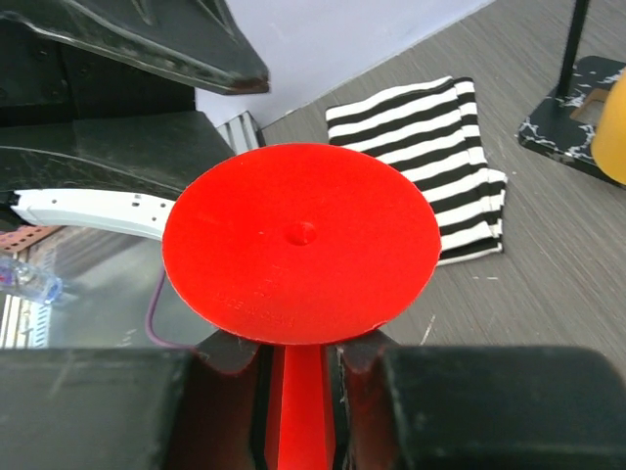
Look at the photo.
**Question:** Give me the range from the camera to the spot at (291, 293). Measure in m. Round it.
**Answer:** 0.09 m

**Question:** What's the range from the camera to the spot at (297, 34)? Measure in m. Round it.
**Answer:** 0.62 m

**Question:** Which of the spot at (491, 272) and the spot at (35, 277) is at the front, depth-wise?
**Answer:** the spot at (491, 272)

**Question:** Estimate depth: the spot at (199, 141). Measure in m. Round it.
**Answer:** 0.16 m

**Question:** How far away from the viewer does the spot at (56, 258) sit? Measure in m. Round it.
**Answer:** 0.75 m

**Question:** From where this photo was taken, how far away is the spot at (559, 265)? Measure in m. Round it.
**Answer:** 0.40 m

